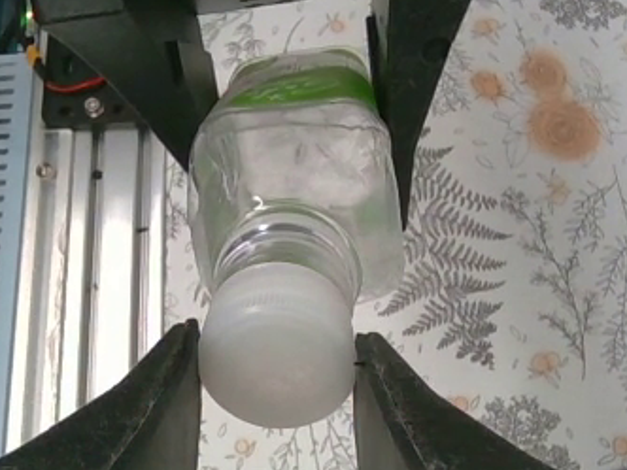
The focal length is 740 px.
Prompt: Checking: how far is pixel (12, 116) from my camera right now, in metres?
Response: 0.484 metres.

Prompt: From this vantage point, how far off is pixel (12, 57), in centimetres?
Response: 50.0 centimetres.

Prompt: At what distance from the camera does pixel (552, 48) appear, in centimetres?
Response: 50.3 centimetres.

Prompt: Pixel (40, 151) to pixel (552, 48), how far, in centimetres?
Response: 34.4 centimetres.

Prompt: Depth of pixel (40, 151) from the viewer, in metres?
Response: 0.474 metres.

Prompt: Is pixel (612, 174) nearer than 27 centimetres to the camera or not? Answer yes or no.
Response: No.

